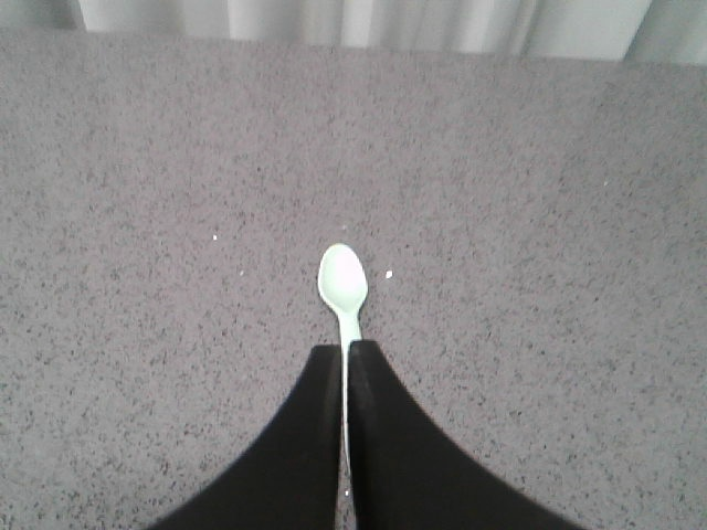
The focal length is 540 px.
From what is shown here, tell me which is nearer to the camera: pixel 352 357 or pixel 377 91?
pixel 352 357

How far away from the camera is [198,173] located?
0.44 m

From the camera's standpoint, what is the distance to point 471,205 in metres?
0.44

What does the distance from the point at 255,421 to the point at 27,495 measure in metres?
0.12

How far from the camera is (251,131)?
0.48 m

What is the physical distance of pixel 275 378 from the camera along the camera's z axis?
0.33 metres

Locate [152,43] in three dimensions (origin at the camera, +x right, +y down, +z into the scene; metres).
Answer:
(-0.193, -0.204, 0.566)

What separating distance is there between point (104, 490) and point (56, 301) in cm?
13.0

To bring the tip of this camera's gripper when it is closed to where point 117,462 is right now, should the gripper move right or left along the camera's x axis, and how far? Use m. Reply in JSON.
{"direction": "left", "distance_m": 0.118}

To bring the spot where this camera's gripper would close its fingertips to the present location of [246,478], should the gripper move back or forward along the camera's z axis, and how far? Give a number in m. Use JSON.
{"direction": "back", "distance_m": 0.051}

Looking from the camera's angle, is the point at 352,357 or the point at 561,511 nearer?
the point at 352,357

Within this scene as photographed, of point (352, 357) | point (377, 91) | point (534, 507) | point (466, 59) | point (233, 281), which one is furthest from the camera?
point (466, 59)

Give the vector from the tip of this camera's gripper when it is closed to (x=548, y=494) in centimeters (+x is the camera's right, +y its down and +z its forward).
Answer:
(11.1, 10.6, 17.7)

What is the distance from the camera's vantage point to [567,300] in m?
0.38

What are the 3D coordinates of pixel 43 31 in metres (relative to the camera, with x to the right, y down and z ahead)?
(-0.306, -0.217, 0.568)

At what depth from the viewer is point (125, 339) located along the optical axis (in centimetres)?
34.0

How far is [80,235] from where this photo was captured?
0.39 meters

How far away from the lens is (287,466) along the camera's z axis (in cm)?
7.3

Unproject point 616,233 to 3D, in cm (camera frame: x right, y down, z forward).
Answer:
(21.6, -0.7, 43.2)

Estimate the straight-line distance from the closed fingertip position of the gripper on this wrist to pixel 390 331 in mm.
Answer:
241

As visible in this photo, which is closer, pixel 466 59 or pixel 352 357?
pixel 352 357

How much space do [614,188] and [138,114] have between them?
0.42 meters

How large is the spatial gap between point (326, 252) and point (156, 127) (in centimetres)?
20.0

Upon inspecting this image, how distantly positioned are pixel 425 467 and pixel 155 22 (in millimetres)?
620

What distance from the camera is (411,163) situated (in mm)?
471

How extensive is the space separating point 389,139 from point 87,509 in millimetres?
355

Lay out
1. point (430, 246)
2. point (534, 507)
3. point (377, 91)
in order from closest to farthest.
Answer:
point (534, 507)
point (430, 246)
point (377, 91)
